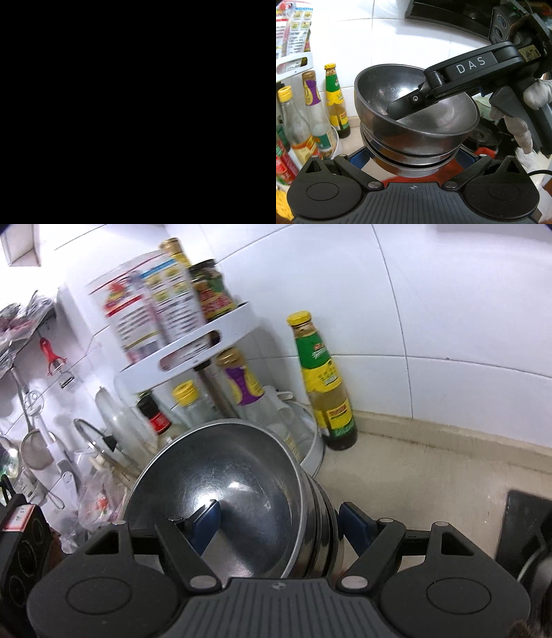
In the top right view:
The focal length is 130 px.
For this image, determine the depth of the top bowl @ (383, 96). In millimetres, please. About 141 millimetres
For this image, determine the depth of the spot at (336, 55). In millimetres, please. About 348 millimetres
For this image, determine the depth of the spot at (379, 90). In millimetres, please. About 136 millimetres
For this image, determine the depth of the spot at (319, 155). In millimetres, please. About 237 millimetres
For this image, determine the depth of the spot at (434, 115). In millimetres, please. About 162 millimetres
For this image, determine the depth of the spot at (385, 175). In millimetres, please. About 318 millimetres
